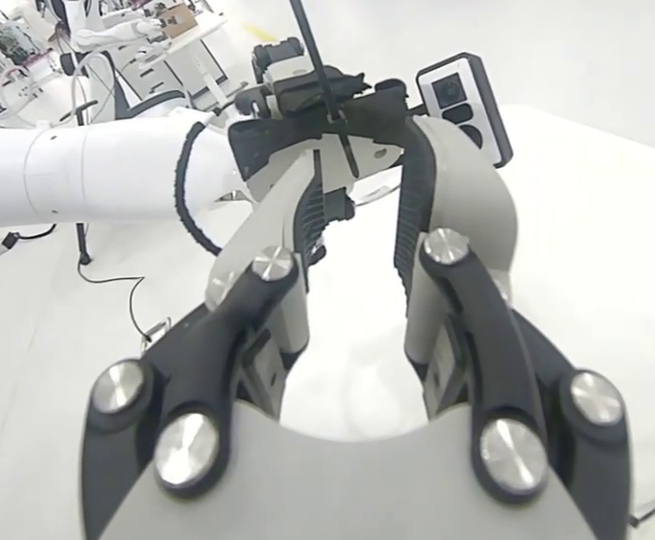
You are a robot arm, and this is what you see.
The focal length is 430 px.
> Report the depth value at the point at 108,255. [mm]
about 2373 mm
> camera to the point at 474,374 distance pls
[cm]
about 7.3 cm
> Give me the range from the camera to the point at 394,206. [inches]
about 22.8 in
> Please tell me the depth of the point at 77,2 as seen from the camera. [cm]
about 213.8 cm
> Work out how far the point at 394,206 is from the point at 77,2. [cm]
about 256.0 cm
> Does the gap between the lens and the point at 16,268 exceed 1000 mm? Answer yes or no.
yes
